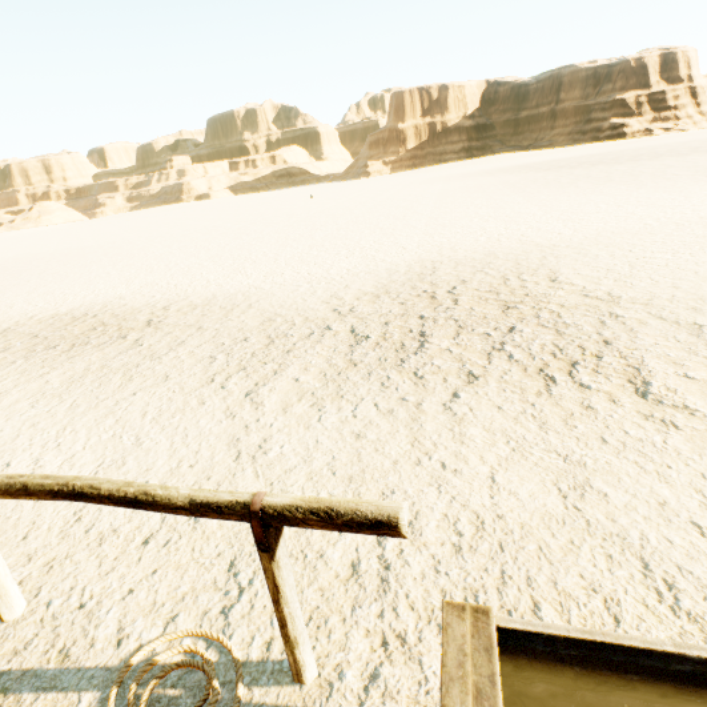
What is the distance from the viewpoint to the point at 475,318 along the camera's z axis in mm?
5916

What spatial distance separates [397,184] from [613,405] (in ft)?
154

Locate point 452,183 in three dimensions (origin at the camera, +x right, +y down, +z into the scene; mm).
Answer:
(7920, -13932, 35013)

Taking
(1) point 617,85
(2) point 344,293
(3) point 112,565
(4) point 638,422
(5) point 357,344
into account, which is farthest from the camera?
(1) point 617,85

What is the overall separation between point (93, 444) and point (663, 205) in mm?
14546

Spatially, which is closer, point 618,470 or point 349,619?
point 349,619

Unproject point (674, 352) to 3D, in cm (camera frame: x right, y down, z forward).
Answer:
(315, -2, 441)

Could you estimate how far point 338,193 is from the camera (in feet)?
149

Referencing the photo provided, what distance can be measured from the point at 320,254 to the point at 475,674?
11.5 meters

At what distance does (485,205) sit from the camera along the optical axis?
1769 cm

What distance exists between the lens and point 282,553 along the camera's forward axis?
5.42 feet

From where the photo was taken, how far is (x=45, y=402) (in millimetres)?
5052

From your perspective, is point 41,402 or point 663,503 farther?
point 41,402

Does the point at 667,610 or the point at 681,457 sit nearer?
the point at 667,610

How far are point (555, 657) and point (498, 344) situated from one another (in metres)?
3.80

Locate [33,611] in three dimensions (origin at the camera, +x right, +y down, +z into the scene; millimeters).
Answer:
(-1867, 1503, 2402)

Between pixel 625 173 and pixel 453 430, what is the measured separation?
2452 centimetres

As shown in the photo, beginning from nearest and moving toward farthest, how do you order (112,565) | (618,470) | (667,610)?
1. (667,610)
2. (112,565)
3. (618,470)

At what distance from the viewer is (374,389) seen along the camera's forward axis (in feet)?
14.4

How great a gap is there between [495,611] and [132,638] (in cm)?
188

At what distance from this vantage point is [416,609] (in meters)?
2.22

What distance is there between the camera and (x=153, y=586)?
8.15ft

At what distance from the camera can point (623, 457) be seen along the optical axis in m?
3.09
